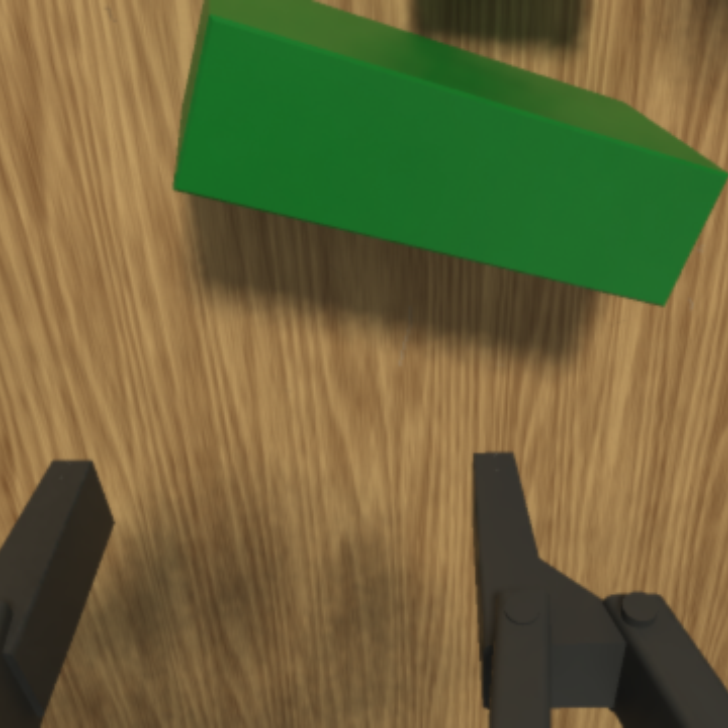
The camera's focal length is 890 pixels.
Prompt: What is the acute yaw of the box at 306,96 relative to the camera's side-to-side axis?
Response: about 17 degrees

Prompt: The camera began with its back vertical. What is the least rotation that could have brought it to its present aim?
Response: about 58 degrees

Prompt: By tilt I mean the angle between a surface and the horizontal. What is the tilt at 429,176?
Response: about 0 degrees

